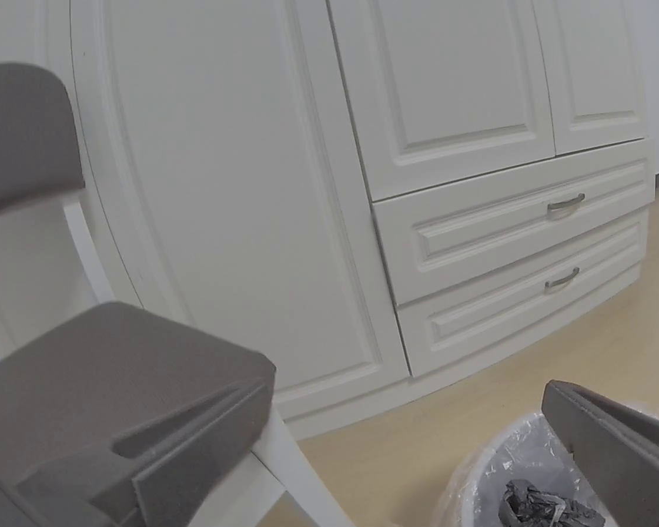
The spot at pixel (399, 133) is how far from the camera (centimetres)? Write numbers in words. Forty-four centimetres
If I'm looking through this camera, how far away is the spot at pixel (150, 187) (centimetres)? Write numbers in words. Forty-two centimetres
At what distance from the camera does the spot at pixel (212, 123) appear (centimetres)? Write numbers in words. Forty centimetres
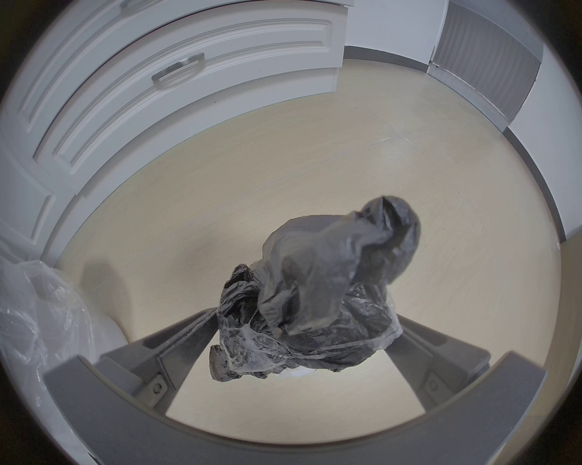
The spot at pixel (169, 170) is how far from the camera (centimetres)? Write numbers in words. Twenty-seven centimetres
If I'm looking through this camera, how far away is the spot at pixel (376, 147) (centimetres)? Write numbers in words. Twenty-seven centimetres
At what distance from the camera does the spot at pixel (254, 229) appear (centimetres)? Write numbers in words. Twenty-one centimetres
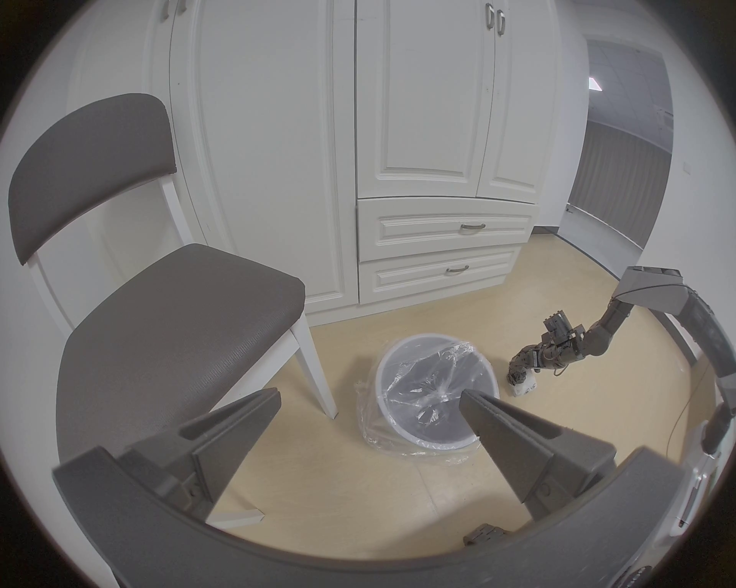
The spot at pixel (280, 432) is how far from the camera (centimetres)? Write numbers in words. Forty-four centimetres
If I'm looking through this camera, how far away is the spot at pixel (388, 120) (centimetres)? Write numbers in words. Thirty-seven centimetres
At what distance from the camera does the spot at pixel (538, 309) appear (centimetres)? Write numbers in words. Eighty centimetres
